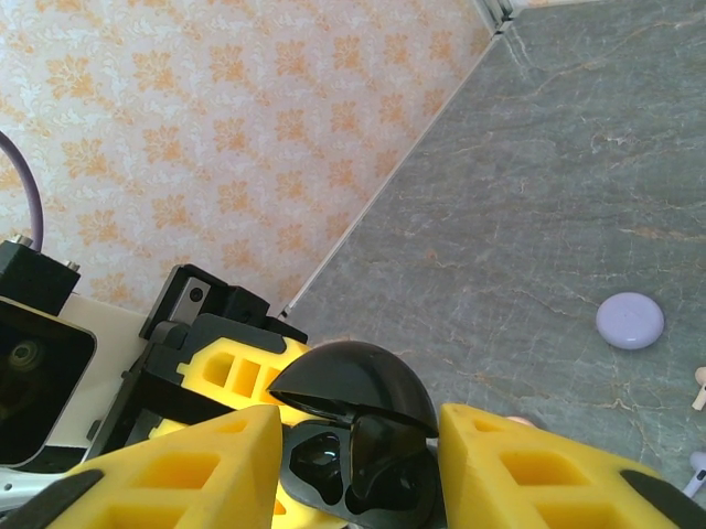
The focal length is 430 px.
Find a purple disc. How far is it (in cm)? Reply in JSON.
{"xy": [629, 319], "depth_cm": 35.7}
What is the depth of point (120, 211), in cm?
59.3
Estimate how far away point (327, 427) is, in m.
0.10
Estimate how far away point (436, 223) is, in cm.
58.5
